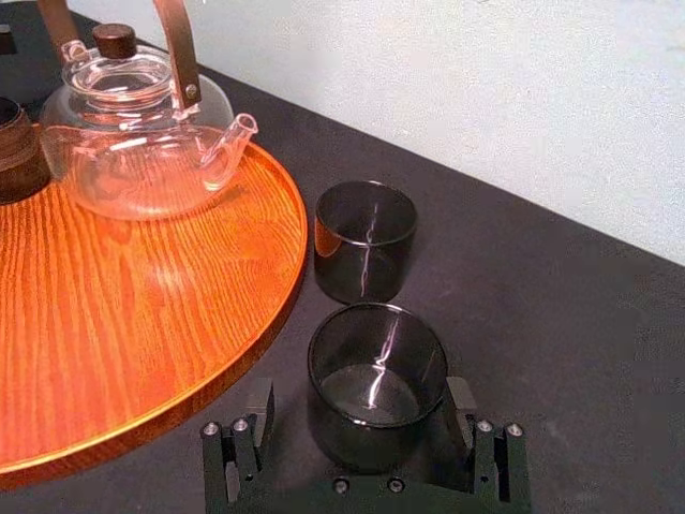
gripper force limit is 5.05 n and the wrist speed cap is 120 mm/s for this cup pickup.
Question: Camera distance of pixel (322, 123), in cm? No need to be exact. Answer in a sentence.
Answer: Measured from the camera, pixel (322, 123) is 47 cm away.

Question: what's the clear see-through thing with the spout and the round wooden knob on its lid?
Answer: a glass teapot

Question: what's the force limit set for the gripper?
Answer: 5.05 n

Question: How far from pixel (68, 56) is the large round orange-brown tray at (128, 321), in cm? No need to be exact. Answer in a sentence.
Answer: distance from the large round orange-brown tray at (128, 321) to pixel (68, 56) is roughly 21 cm

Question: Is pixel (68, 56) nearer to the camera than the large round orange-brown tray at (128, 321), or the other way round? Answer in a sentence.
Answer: Measured from the camera, the closer of the large round orange-brown tray at (128, 321) and pixel (68, 56) is the large round orange-brown tray at (128, 321).

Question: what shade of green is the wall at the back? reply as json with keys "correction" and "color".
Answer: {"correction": "the wall isn't green", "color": "pale whitish"}

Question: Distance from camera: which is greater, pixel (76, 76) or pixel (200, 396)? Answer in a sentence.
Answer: From the camera's viewpoint, the farther of pixel (76, 76) and pixel (200, 396) is pixel (76, 76).

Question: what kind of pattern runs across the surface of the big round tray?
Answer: it has a streaky wood grain pattern.

